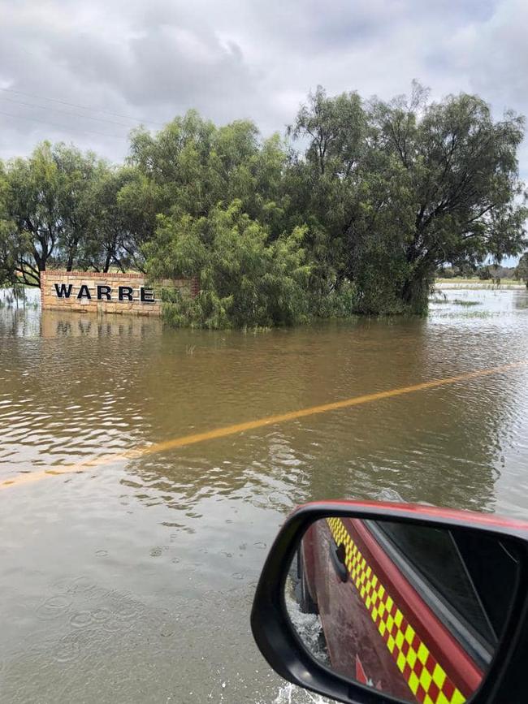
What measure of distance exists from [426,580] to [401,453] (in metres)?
4.23

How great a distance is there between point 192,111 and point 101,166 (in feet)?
25.5

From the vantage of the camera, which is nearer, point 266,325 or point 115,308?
point 266,325

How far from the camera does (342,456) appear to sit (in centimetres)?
543

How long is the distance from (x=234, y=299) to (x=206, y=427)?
460 inches

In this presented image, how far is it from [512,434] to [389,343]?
8802mm

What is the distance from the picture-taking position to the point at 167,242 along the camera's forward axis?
19031 millimetres

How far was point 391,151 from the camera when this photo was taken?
77.5 ft

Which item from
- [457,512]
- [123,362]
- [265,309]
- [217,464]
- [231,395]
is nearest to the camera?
[457,512]

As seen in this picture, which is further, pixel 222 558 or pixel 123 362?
pixel 123 362

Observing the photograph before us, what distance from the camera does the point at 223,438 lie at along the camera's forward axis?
19.5ft

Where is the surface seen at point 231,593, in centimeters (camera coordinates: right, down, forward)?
(-20, 146, 305)

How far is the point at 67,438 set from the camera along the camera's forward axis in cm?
572

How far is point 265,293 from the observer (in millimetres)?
17734

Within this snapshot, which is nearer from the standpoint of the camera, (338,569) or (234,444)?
(338,569)

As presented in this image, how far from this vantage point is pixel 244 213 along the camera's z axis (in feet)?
59.5

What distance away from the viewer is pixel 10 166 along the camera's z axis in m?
24.2

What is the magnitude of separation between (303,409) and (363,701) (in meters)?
6.02

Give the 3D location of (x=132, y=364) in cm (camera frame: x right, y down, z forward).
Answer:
(-265, 26, 1020)

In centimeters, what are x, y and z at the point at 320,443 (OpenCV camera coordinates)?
(65, 106, 585)

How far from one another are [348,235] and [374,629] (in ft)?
72.8

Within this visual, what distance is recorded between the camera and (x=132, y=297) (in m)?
21.2

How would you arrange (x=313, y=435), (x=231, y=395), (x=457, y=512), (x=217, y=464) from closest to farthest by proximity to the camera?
1. (x=457, y=512)
2. (x=217, y=464)
3. (x=313, y=435)
4. (x=231, y=395)
